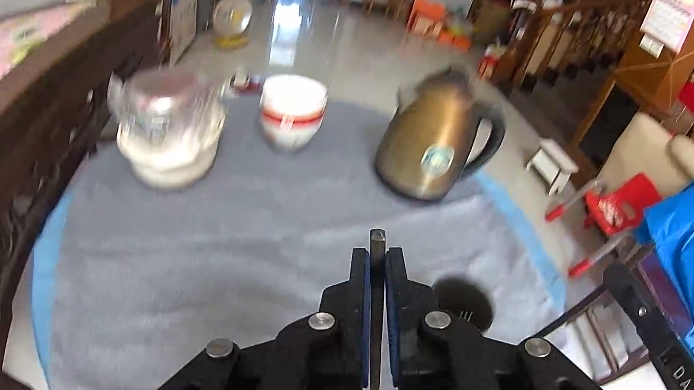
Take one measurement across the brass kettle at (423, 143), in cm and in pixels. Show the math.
Real span: about 21.2 cm
Opposite edges: (382, 181), (475, 97)
Span in pixels = sqrt((475 - 382)^2 + (181 - 97)^2) = 125 px
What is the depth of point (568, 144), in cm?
208.4
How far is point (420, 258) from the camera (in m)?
0.48
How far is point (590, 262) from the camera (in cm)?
125.4
